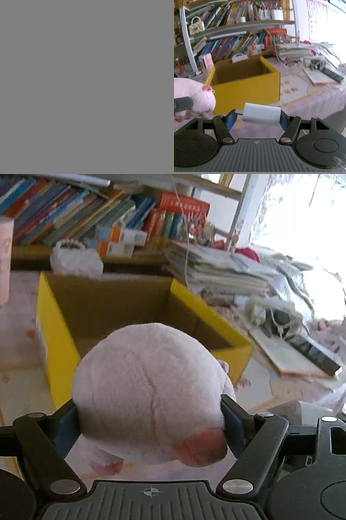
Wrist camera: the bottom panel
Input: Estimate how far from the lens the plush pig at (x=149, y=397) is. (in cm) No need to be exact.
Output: 11 cm
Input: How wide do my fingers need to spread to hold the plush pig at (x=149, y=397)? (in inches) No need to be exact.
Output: 3 in
